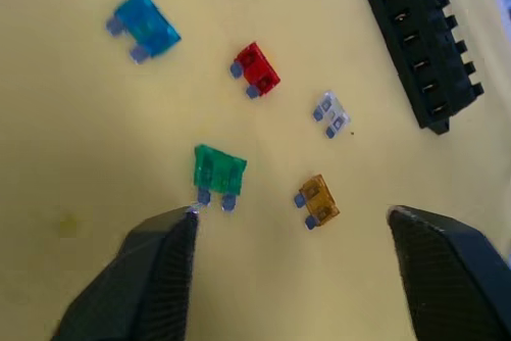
Operator: What depth does the camera see the fuse box at, in mm? A rough figure will do.
Robot: 244 millimetres
Operator: Compute the norm of the vector from the green fuse located at (218, 168) to the amber fuse located at (319, 198). Use mm. A rough figure will do.
Robot: 50 millimetres
Operator: What depth does the camera see the green fuse located at (218, 168) at, in mm? A rough figure will do.
Robot: 128 millimetres
